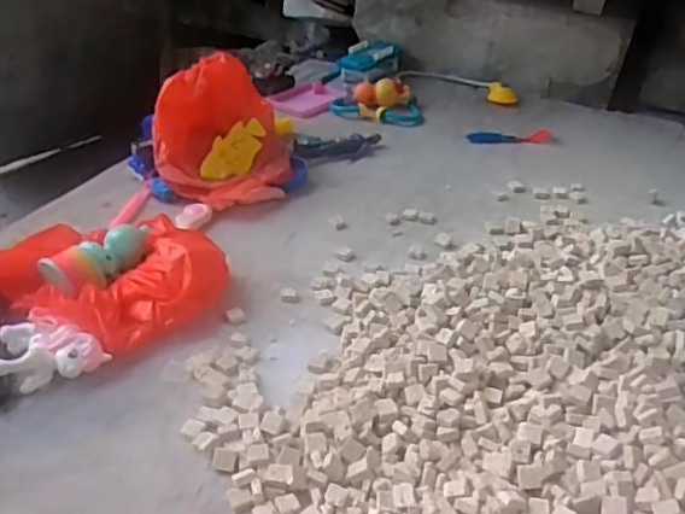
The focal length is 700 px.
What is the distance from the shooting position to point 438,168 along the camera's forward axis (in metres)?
0.932

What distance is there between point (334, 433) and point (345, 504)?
0.061 meters

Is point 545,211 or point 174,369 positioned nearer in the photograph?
point 174,369

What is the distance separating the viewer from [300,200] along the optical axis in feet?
2.804

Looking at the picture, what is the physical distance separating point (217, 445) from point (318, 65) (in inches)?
34.17

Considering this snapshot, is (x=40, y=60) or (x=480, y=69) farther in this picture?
(x=40, y=60)

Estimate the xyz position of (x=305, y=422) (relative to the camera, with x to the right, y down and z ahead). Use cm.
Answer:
(-2.8, 12.8, 53.7)

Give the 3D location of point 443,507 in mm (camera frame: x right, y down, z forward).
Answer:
(66, 163, 455)

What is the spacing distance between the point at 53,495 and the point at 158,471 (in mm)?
73

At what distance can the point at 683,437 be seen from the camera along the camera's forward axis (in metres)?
0.472

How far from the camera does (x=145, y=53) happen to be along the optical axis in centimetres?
171.3

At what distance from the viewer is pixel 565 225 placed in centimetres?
79.4

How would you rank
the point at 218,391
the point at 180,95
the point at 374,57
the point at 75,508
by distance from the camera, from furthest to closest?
the point at 374,57
the point at 180,95
the point at 218,391
the point at 75,508

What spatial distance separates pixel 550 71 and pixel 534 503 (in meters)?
0.861

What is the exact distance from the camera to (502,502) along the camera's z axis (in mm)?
453

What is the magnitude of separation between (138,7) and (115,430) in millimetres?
1271

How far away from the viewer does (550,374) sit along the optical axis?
1.815ft

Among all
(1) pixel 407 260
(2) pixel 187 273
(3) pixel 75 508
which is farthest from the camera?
(1) pixel 407 260

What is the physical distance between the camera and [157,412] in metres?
0.570

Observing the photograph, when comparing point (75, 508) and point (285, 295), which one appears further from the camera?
point (285, 295)

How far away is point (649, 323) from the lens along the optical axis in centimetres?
57.0

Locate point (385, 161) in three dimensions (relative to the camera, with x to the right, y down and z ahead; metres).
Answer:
(0.058, -0.130, 0.948)

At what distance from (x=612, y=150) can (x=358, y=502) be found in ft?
2.246
